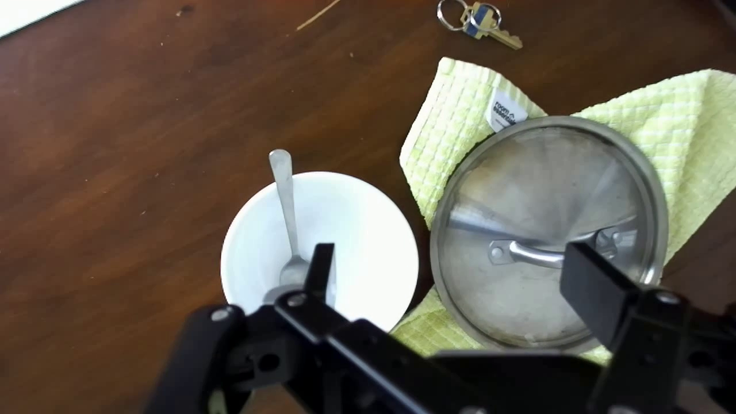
In this image, is the white bowl @ column 374, row 241 over 800 millimetres away from the camera?
nope
What depth does the camera see the metal spoon @ column 286, row 198 at?
285 millimetres
How far is pixel column 598, row 235 from where the picture was taken?
325 millimetres
Guess how far pixel column 610, row 165 is from the lens.
326 millimetres
distance camera pixel column 245, row 80
298 millimetres
